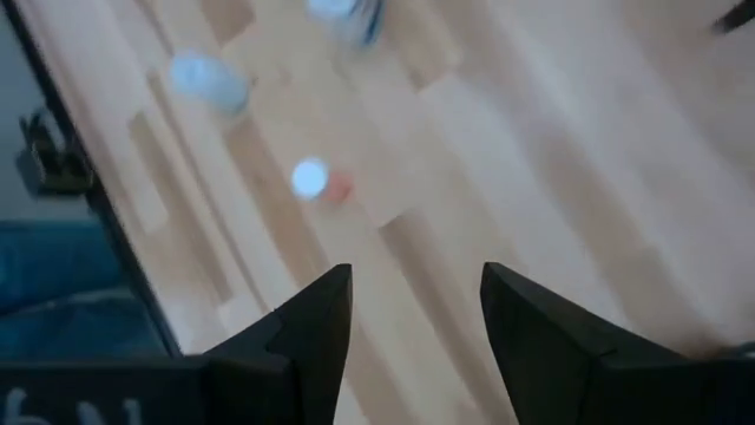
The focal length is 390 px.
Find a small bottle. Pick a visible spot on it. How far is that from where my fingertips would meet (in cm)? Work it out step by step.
Where the fingertips would meet: at (421, 282), depth ≈ 10.9 cm
Small bottle: at (203, 76), depth ≈ 30.4 cm
Forward = object depth - fingertip depth = 30.4 - 10.9 = 19.5 cm
Right of the fingertips ≈ -15.5 cm
Down from the fingertips ≈ -13.1 cm
Total distance = sqrt(forward^2 + right^2 + down^2) = sqrt(19.5^2 + (-15.5)^2 + (-13.1)^2) = 28.1 cm
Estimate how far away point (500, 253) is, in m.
0.303
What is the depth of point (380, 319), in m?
0.326
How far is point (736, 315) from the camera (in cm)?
26.5
